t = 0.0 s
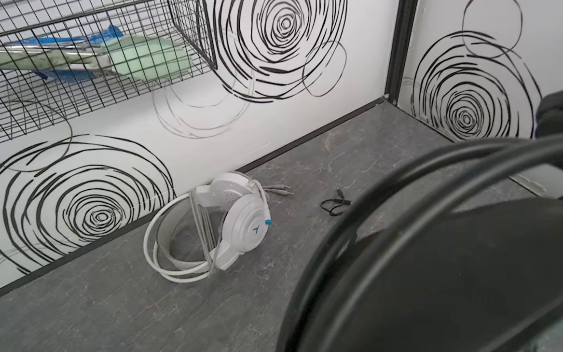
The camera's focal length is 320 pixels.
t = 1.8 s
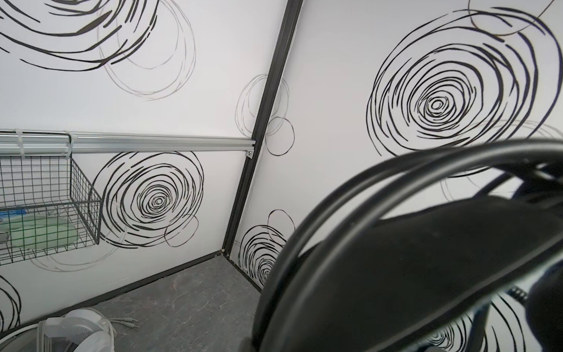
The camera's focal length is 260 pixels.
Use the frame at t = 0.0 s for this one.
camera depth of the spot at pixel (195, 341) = 18.8in
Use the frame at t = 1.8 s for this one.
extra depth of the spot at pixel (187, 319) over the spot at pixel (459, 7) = 4.2in
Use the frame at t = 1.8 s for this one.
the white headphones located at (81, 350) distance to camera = 17.3in
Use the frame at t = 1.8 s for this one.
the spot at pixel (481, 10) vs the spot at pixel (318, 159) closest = The spot at pixel (481, 10)
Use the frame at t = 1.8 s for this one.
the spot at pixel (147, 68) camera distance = 21.6in
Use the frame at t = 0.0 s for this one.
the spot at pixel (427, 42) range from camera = 30.4in
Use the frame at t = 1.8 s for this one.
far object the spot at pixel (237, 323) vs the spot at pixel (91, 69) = The spot at pixel (237, 323)
